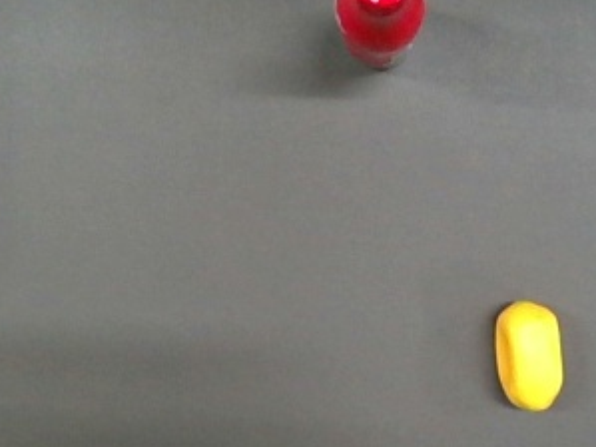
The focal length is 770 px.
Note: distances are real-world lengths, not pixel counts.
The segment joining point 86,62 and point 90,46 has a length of 1.2 cm.
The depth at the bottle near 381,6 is 38.8 cm.
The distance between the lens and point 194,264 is 59.3 cm.
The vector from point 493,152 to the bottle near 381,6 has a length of 21.2 cm.
